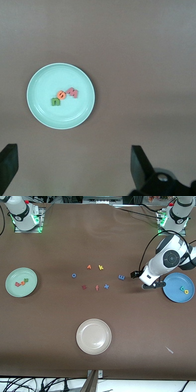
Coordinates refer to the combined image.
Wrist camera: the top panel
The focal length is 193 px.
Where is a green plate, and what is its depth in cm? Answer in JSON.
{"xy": [40, 113], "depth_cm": 58.7}
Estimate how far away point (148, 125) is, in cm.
59.4
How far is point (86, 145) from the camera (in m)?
0.612
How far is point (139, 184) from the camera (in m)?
0.123
